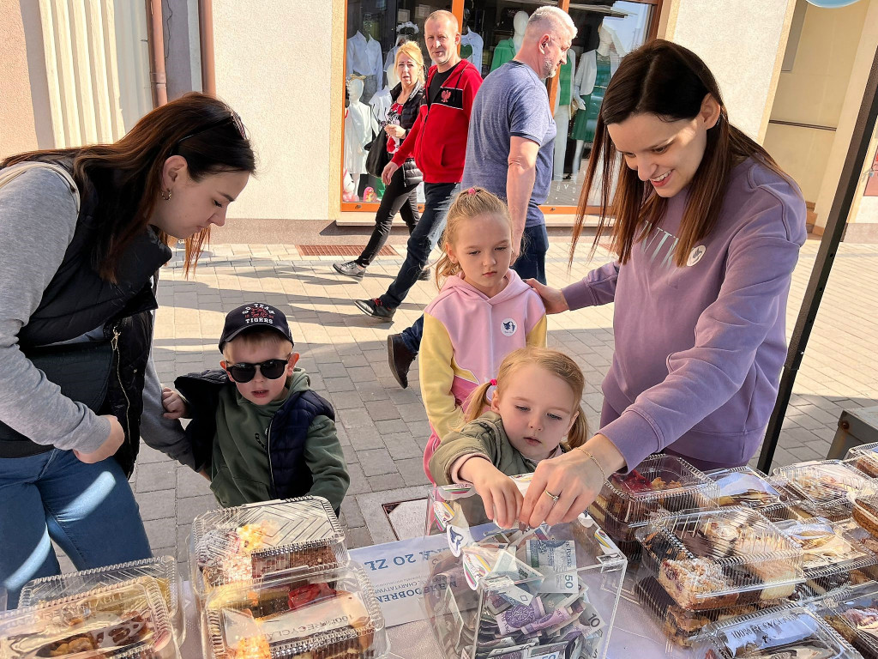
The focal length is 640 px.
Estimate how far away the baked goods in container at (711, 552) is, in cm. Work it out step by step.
Endpoints: (638, 573), (801, 551)
Real size ≈ 35.3 cm
Size in pixels = sqrt((801 - 638)^2 + (573 - 551)^2) = 164 px
Distance = focal length * real size / size in pixels = 640 * 35.3 / 164 = 137.8 cm
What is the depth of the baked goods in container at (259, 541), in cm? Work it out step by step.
Endpoints: (192, 561), (339, 522)
Real size ≈ 30.5 cm
Size in pixels = sqrt((339 - 192)^2 + (561 - 522)^2) = 152 px
Distance = focal length * real size / size in pixels = 640 * 30.5 / 152 = 128.4 cm
